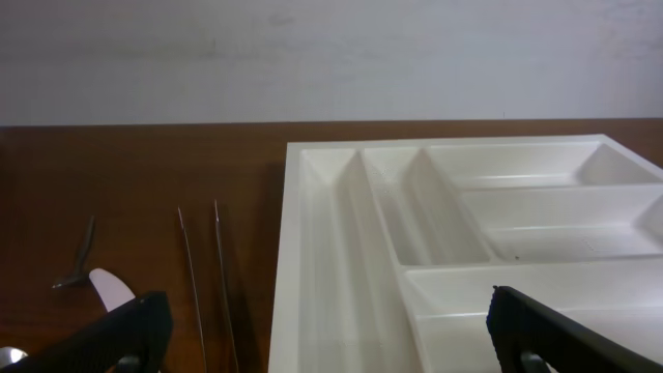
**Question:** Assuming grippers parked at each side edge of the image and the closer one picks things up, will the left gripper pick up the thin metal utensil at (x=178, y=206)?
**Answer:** Yes

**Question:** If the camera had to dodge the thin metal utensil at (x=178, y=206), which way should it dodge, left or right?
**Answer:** Right

